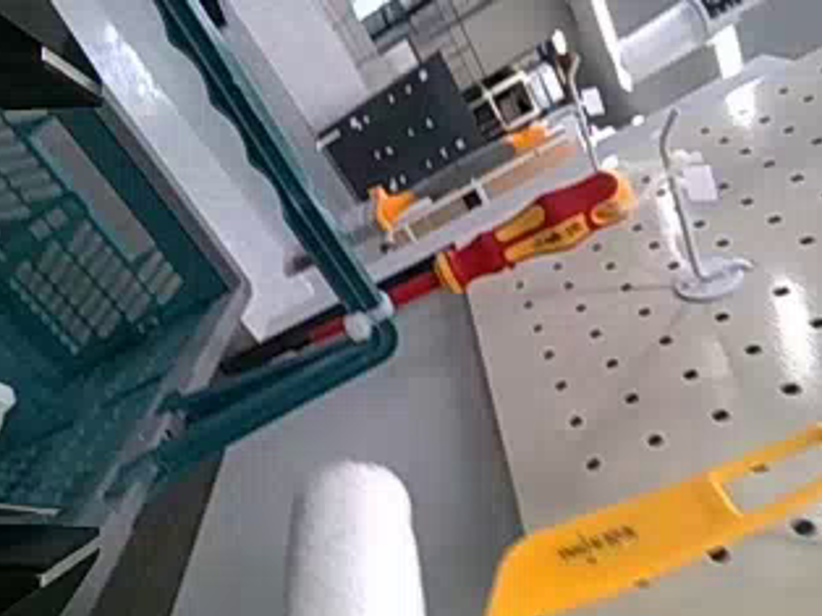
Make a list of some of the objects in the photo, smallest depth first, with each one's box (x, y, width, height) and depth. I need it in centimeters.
red yellow screwdriver: [306, 170, 330, 173], 27.3 cm
metal pegboard hook: [660, 107, 91, 194], 30.5 cm
black perforated panel: [322, 55, 162, 144], 410.0 cm

